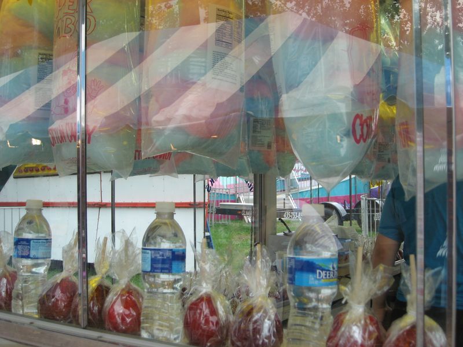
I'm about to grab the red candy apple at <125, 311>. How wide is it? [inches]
2.2 inches

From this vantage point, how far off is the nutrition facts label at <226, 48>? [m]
1.006 meters

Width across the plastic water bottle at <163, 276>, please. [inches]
2.2 inches

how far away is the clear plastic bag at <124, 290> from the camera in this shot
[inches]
41.8 inches

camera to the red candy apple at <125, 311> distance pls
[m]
1.042 meters

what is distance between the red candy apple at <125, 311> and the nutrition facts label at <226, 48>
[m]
0.413 meters

